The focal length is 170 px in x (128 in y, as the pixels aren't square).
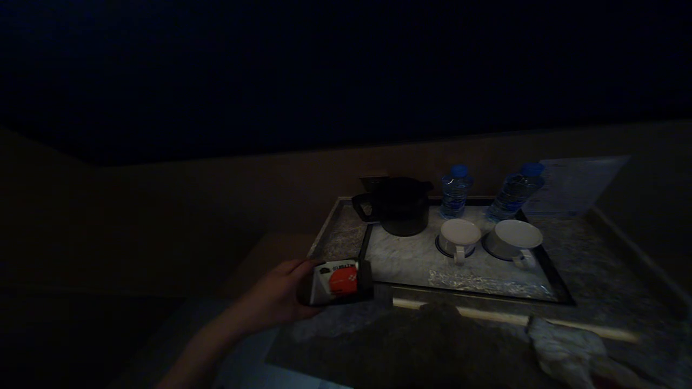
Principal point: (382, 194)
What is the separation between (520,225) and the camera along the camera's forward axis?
1.183ft

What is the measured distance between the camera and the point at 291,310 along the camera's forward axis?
0.233 meters

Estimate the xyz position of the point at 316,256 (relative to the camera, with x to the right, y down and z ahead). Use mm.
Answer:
(-192, 240, 505)

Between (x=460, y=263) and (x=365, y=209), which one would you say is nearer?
(x=460, y=263)

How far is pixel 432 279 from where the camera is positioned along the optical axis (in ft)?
1.259

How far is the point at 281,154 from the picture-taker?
1129 millimetres

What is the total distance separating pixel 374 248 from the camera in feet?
1.578

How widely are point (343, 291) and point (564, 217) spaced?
0.587 m

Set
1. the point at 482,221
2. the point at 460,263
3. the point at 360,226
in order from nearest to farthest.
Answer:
the point at 460,263
the point at 482,221
the point at 360,226

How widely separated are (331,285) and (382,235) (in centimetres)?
23.0

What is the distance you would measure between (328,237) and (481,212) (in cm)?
47.2

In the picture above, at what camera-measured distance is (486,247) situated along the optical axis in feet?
1.406

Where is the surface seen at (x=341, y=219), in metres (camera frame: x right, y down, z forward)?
(-0.135, 0.112, 0.579)

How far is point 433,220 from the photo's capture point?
0.514 metres

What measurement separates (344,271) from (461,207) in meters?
0.330

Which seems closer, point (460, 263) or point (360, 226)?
point (460, 263)

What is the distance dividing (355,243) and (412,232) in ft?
0.573

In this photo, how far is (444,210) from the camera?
18.59 inches

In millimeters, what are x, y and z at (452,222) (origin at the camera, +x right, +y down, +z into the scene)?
(157, 82, 390)

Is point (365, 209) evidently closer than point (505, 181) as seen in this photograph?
No

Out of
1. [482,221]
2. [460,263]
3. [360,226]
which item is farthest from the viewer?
[360,226]

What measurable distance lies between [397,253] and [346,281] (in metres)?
0.186

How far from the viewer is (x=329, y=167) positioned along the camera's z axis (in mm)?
1008
